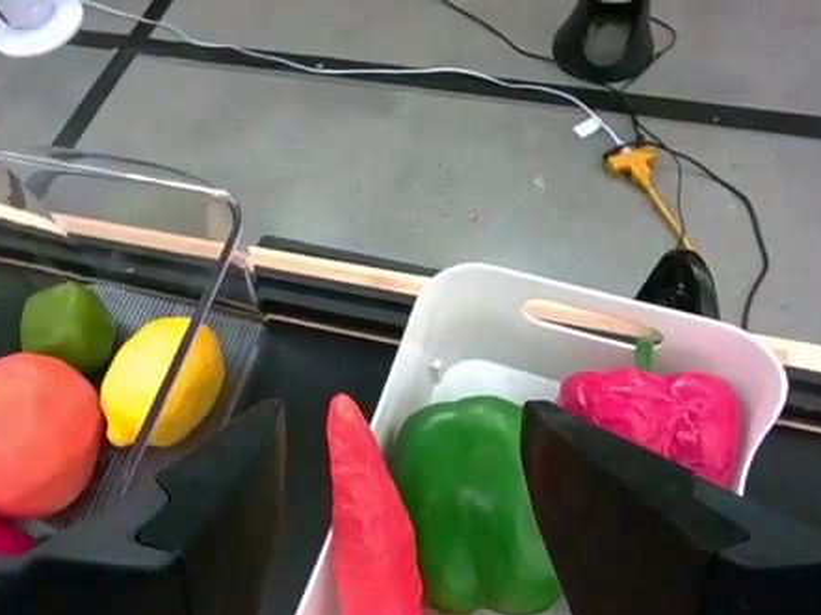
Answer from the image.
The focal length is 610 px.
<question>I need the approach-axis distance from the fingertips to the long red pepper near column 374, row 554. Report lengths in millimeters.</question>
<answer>The long red pepper near column 374, row 554 is 65 millimeters ahead.</answer>
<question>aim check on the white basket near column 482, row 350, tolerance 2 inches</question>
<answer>No.</answer>
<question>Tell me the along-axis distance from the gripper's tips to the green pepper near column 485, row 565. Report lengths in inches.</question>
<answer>Estimated 3.1 inches.</answer>
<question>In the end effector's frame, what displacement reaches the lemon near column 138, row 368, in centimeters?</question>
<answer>The TCP reaches the lemon near column 138, row 368 after a tool-frame translation of 11.7 centimeters left, 6.2 centimeters down and 16.9 centimeters forward.</answer>
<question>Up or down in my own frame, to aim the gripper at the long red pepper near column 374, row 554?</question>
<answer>Move the gripper down.</answer>
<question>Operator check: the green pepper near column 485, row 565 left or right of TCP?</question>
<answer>Right, judging by the image.</answer>
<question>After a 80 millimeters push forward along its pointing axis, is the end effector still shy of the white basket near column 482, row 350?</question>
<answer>Yes.</answer>
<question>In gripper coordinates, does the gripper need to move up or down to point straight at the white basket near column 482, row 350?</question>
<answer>For pointing at the white basket near column 482, row 350, the required vertical shift in the gripper frame is down.</answer>
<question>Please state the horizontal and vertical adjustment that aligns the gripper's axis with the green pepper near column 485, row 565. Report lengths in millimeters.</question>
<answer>Move the gripper 34 millimeters right and 99 millimeters down.</answer>
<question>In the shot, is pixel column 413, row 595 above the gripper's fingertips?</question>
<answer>No.</answer>
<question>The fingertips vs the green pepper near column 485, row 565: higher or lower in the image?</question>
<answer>The fingertips are higher in the image.</answer>
